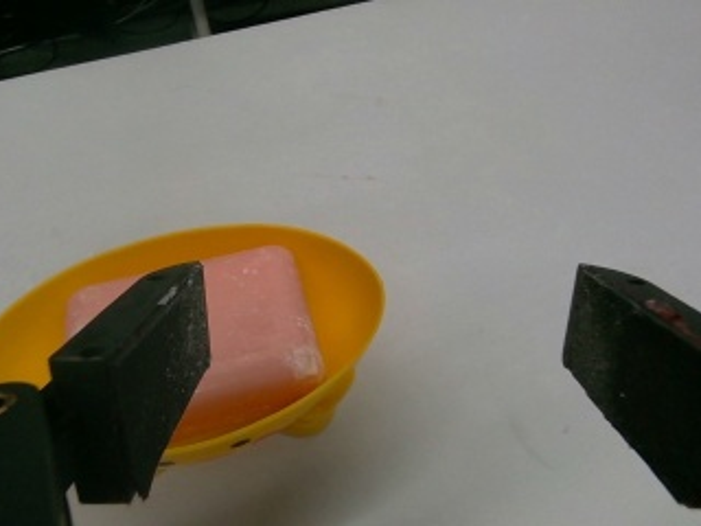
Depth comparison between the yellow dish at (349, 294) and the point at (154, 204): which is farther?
the point at (154, 204)

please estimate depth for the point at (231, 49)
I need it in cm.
33.4 cm

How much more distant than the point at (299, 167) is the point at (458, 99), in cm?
4.0 cm

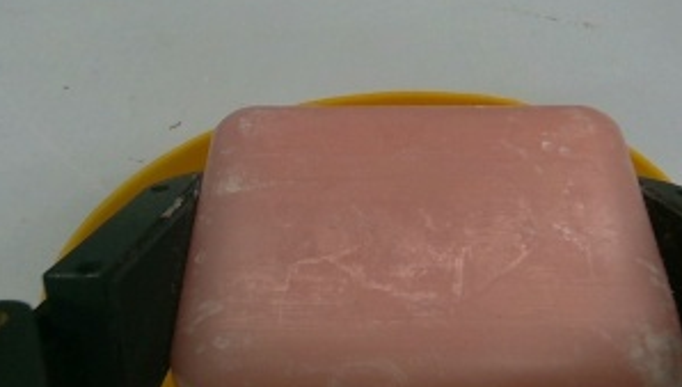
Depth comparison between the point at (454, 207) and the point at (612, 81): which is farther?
the point at (612, 81)

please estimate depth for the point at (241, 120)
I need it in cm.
8.6 cm

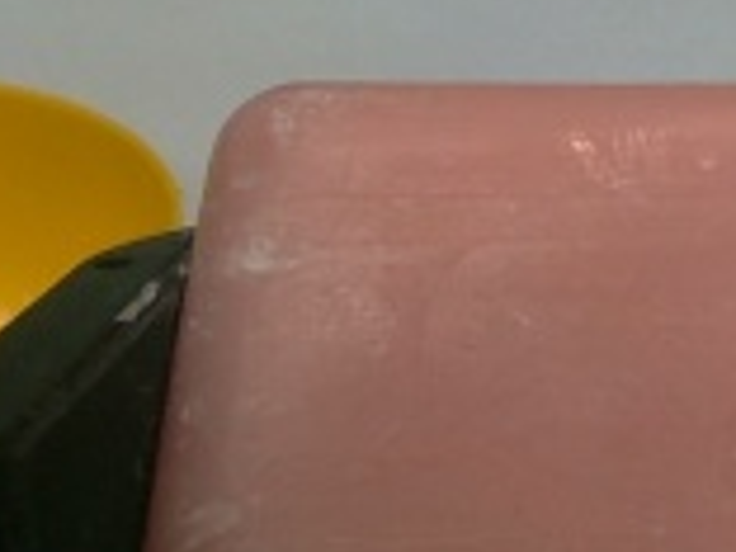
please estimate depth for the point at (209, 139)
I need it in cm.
22.0 cm

